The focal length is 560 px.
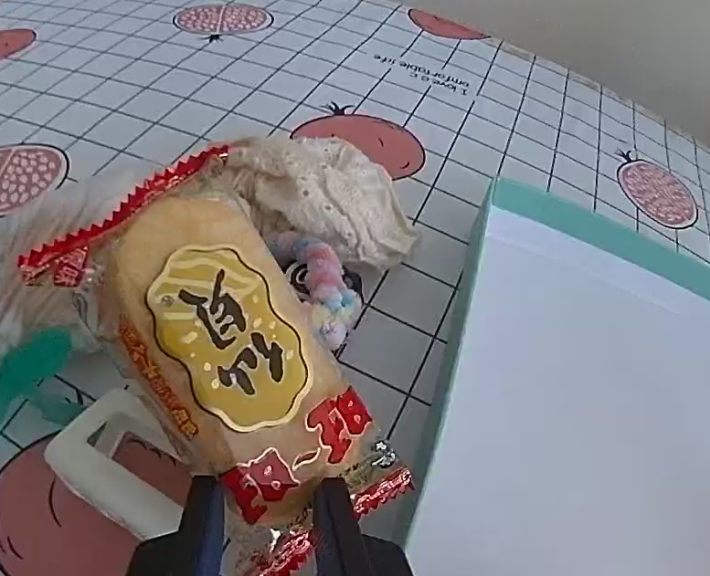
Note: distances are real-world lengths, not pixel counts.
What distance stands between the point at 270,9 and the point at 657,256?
0.322 m

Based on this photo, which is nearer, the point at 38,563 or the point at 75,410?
the point at 38,563

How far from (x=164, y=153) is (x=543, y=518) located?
0.233m

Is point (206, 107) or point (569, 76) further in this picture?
point (569, 76)

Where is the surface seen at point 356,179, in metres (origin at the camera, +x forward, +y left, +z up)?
(0.227, -0.001, 0.044)

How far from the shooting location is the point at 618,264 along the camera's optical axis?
0.246 meters

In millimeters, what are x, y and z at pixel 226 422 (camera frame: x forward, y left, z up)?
(107, 25, -27)

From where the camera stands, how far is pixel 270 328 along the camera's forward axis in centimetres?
11.6

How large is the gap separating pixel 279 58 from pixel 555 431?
10.79 inches

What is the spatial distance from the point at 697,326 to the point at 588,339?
77 mm

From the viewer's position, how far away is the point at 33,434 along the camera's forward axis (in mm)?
162

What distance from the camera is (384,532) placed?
0.539 feet

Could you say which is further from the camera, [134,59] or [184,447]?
[134,59]

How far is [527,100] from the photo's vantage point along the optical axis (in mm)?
359

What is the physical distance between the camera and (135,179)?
0.196 m

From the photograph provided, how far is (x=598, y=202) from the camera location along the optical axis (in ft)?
0.984

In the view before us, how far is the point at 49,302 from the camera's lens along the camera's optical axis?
6.39 inches
